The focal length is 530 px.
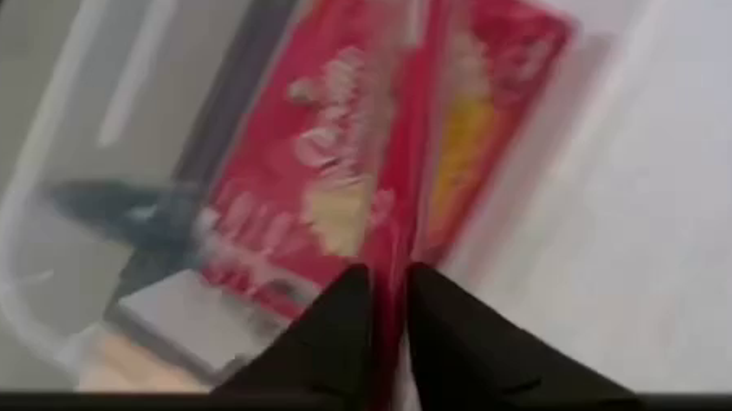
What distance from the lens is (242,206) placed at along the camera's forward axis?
0.807 ft

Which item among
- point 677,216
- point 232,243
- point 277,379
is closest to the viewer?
point 277,379

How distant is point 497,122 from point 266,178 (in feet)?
0.352

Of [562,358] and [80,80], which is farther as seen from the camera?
[80,80]

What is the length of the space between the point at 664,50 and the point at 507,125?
13.2cm

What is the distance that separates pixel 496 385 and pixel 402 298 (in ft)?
0.117

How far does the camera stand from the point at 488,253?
1.058ft

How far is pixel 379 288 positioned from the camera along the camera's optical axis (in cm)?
9.6

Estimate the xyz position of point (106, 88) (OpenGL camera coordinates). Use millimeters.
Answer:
(-107, 49, -211)

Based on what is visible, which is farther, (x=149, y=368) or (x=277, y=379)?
(x=149, y=368)

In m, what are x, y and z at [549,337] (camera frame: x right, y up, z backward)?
(0.110, -0.079, -0.319)

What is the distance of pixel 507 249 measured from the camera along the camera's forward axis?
0.320 m

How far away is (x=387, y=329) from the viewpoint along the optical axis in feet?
0.305

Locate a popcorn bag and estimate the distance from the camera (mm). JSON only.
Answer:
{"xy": [408, 149], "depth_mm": 103}

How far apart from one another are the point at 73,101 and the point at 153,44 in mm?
40

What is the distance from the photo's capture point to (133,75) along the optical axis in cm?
21.8

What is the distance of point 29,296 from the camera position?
8.61 inches

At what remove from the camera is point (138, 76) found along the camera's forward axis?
0.221 m
